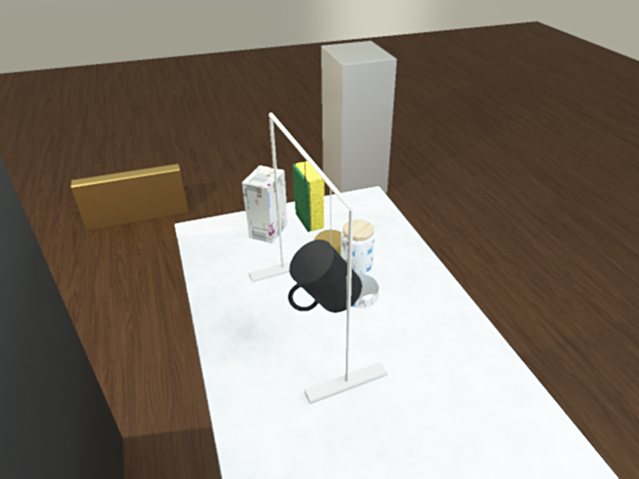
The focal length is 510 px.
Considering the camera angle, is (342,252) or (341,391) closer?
(341,391)

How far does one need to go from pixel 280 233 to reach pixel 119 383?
1238 mm

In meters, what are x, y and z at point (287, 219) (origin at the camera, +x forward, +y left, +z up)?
(1.370, 0.086, 0.055)

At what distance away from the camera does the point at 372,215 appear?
1418 mm

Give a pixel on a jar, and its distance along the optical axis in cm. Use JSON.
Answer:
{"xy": [359, 244], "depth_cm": 115.6}

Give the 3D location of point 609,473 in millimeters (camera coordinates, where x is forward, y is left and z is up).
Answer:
(812, -468, -378)

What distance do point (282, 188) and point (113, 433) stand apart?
3.412 ft

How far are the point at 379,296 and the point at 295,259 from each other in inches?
13.66

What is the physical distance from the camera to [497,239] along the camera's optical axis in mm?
2722

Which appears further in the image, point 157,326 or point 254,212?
point 157,326

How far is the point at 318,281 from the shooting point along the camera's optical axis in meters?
0.82

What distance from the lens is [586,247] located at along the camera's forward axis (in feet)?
8.68

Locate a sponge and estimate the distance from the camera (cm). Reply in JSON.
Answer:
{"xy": [309, 197], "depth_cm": 91.1}

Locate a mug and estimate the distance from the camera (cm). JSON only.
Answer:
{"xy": [322, 277], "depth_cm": 82.2}

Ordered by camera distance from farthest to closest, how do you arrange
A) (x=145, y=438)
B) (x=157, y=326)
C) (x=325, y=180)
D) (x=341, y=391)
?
1. (x=157, y=326)
2. (x=145, y=438)
3. (x=341, y=391)
4. (x=325, y=180)

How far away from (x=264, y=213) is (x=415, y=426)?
2.046ft

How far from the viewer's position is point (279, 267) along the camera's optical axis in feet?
4.01

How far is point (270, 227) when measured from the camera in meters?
1.29

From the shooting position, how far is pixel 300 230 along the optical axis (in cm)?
136.6

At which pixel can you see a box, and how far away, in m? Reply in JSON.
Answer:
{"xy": [265, 204], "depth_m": 1.250}

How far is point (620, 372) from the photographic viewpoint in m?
2.00
